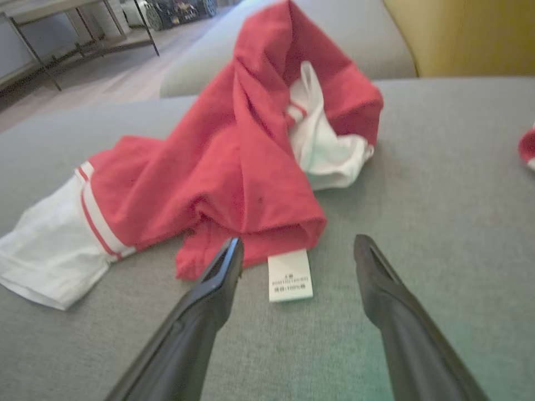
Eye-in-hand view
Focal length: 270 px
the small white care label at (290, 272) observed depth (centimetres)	17.3
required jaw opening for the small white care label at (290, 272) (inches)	1.0
